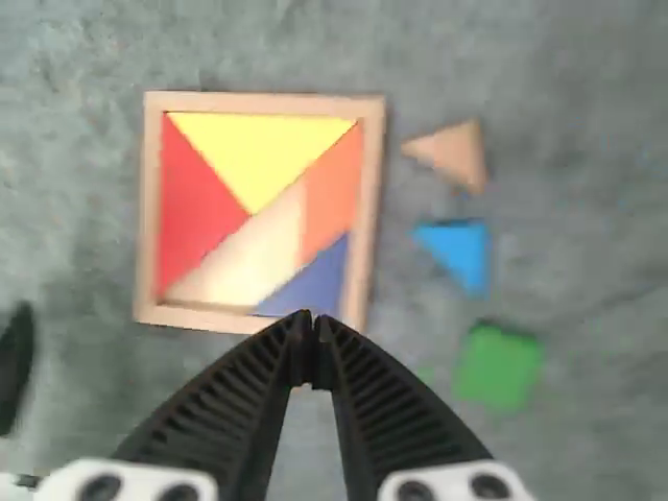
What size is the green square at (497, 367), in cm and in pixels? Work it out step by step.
True size ≈ 3.7 cm
Edges: (462, 357), (536, 379)
Size in pixels = √((536 − 462)² + (379 − 357)²) = 77 px
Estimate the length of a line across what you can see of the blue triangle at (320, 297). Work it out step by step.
True size ≈ 2.9 cm
Edges: (299, 272), (336, 316)
Size in pixels = √((336 − 299)² + (316 − 272)²) = 57 px
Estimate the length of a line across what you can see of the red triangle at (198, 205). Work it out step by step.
True size ≈ 4.3 cm
Edges: (160, 204), (242, 208)
Size in pixels = √((242 − 160)² + (208 − 204)²) = 82 px
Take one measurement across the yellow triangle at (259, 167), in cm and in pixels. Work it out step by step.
True size ≈ 4.7 cm
Edges: (258, 211), (261, 115)
Size in pixels = √((261 − 258)² + (211 − 115)²) = 96 px
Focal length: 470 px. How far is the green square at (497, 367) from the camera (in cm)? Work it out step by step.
Distance = focal length × true size ÷ size in pixels = 470 × 3.7 ÷ 77 = 22.6 cm
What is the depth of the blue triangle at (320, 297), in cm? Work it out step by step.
Distance = focal length × true size ÷ size in pixels = 470 × 2.9 ÷ 57 = 23.9 cm
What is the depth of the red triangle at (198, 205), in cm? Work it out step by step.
Distance = focal length × true size ÷ size in pixels = 470 × 4.3 ÷ 82 = 24.6 cm
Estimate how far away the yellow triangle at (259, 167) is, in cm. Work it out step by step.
Distance = focal length × true size ÷ size in pixels = 470 × 4.7 ÷ 96 = 23.0 cm
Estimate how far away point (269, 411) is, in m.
0.095
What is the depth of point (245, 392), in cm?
9.3
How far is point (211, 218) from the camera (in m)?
0.241
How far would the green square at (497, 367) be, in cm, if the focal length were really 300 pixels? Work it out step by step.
Distance = focal length × true size ÷ size in pixels = 300 × 3.7 ÷ 77 = 14.4 cm
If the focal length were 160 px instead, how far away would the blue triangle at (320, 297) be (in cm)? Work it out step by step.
Distance = focal length × true size ÷ size in pixels = 160 × 2.9 ÷ 57 = 8.1 cm
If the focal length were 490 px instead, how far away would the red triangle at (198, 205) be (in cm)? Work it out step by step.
Distance = focal length × true size ÷ size in pixels = 490 × 4.3 ÷ 82 = 25.7 cm
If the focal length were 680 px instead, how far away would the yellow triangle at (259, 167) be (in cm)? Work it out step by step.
Distance = focal length × true size ÷ size in pixels = 680 × 4.7 ÷ 96 = 33.3 cm
